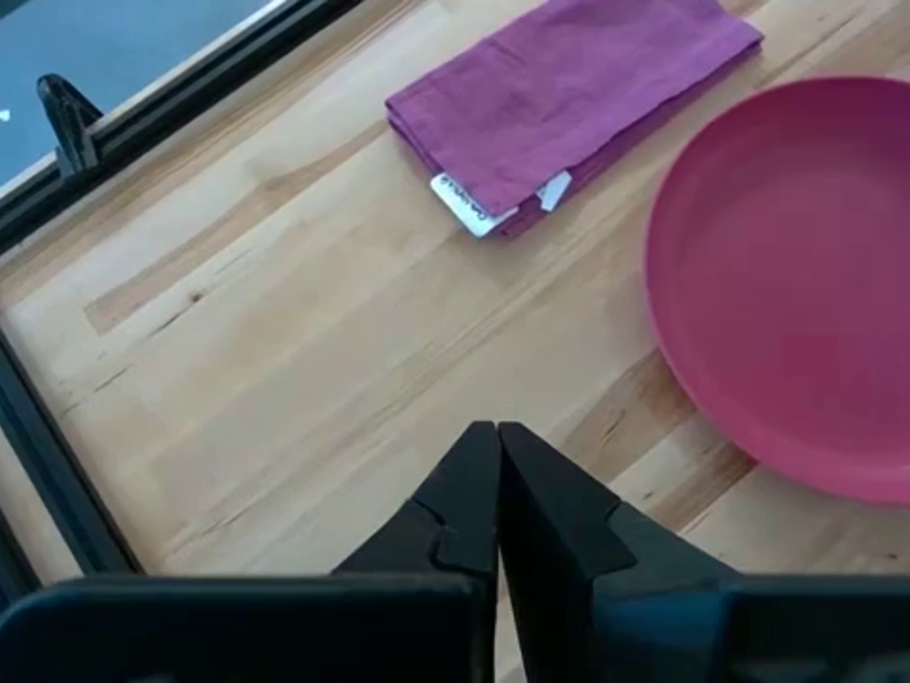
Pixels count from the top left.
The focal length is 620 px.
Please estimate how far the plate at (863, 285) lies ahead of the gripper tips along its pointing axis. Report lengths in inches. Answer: 10.3 inches.
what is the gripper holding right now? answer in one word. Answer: nothing
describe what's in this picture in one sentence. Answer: a black gripper is over a light wooden tabletop with a folded purple cloth and a round pink plate on it.
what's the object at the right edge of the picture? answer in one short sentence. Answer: it's a round pink plate.
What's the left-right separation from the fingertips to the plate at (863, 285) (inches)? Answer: Right by 9.3 inches.
